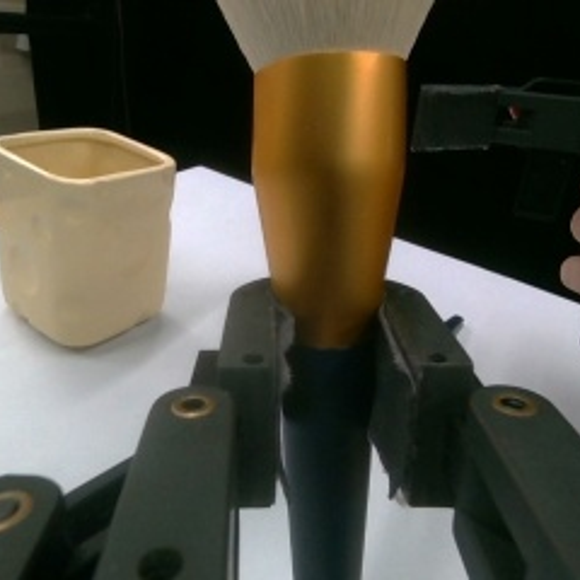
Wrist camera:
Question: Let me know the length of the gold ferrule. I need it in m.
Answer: 0.041

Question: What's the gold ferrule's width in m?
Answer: 0.020

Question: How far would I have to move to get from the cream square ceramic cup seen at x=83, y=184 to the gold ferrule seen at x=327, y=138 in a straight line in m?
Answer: 0.215

